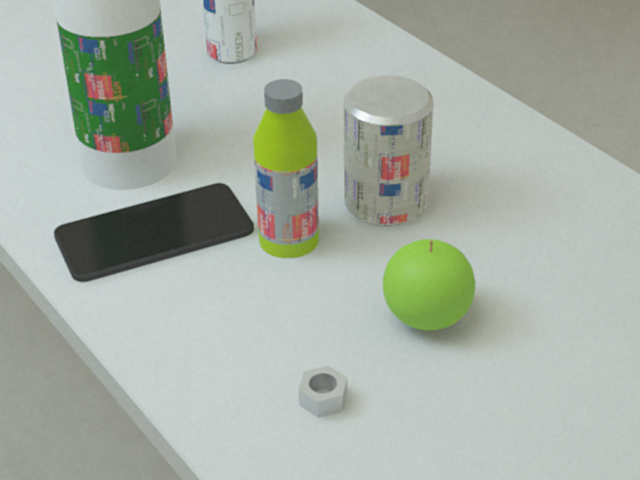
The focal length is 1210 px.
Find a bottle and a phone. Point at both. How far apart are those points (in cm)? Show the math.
Bottle: at (286, 173), depth ≈ 95.4 cm
Phone: at (151, 231), depth ≈ 102.6 cm
Offset across the image ≈ 12.5 cm
Depth offset = 102.6 - 95.4 = 7.2 cm
Distance = √(offset across the image² + depth offset²) = √(12.5² + 7.2²) = 14.4 cm
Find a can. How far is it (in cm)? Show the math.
Position in the image: (387, 149)
Edges: (389, 75), (389, 225)
Size in the image = 225 - 75 = 150 px
Physical size ≈ 12.7 cm
Depth = focal length × physical size / size in the image = 1210 × 12.7 / 150 = 102.4 cm
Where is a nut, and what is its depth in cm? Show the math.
Position in the image: (321, 400)
Edges: (322, 367), (322, 416)
Size in the image = 416 - 367 = 49 px
Physical size ≈ 3.7 cm
Depth = focal length × physical size / size in the image = 1210 × 3.7 / 49 = 91.4 cm
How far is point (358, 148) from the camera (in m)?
1.00
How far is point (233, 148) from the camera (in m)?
1.14
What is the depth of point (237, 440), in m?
0.85
